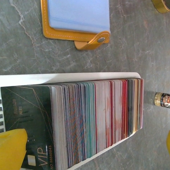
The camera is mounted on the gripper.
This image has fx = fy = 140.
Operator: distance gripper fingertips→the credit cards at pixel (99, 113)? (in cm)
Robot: 6.5 cm
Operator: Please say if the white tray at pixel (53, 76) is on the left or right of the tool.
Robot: left
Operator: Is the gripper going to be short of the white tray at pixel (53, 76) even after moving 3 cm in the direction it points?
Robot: yep
